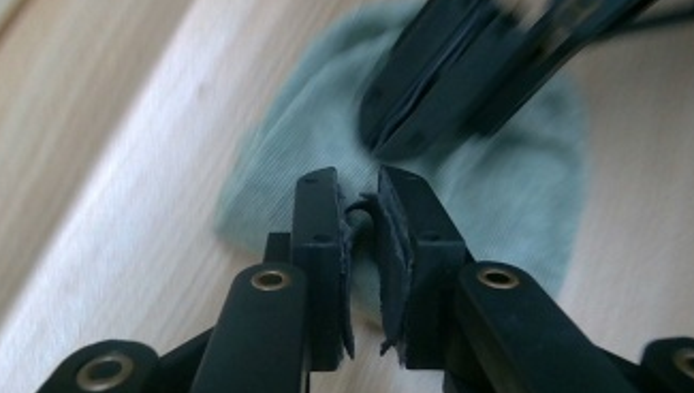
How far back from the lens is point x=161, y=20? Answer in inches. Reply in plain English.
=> Roughly 5.3 inches.
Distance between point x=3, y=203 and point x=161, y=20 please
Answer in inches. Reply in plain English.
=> Estimated: 2.6 inches.
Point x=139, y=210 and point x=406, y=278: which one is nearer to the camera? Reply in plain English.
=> Going with point x=406, y=278.
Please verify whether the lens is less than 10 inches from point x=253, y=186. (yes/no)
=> yes
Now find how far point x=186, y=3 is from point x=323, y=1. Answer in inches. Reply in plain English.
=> Roughly 1.6 inches.
